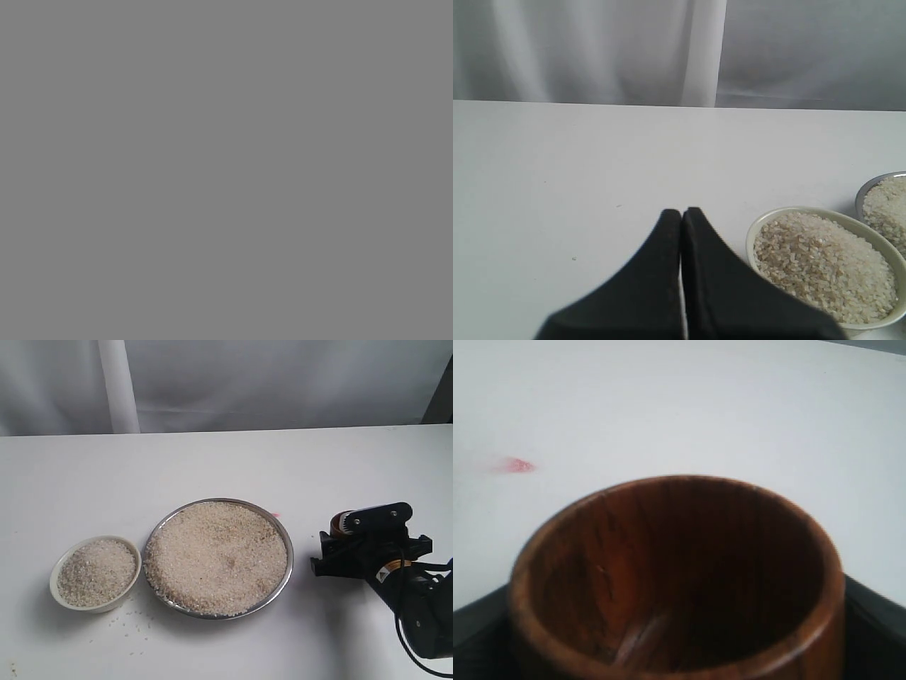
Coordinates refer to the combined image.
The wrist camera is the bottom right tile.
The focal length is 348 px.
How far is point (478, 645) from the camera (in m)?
0.070
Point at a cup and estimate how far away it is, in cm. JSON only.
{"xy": [679, 574], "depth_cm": 12.2}
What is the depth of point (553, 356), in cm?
30.8
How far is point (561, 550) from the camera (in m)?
0.096
